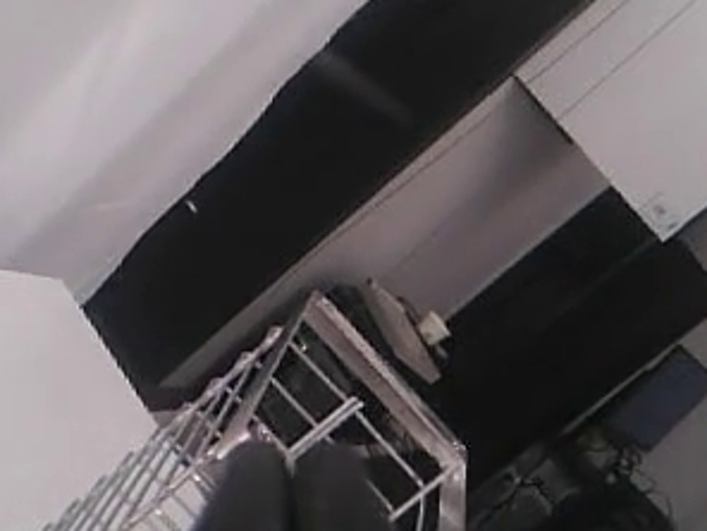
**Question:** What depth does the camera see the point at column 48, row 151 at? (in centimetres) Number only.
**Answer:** 76.9

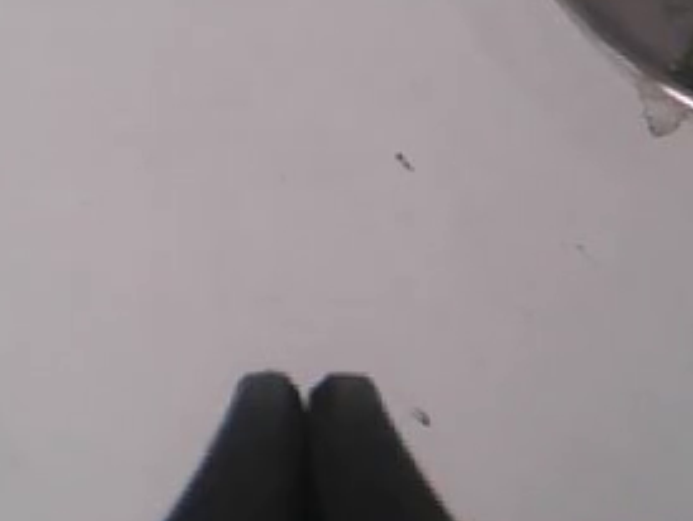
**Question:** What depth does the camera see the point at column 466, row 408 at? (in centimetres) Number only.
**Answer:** 25.5

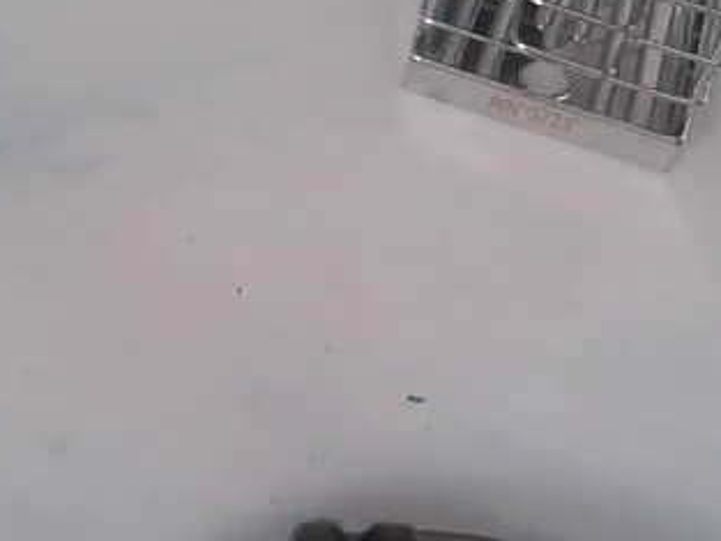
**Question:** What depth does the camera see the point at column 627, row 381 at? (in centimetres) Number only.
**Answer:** 33.5

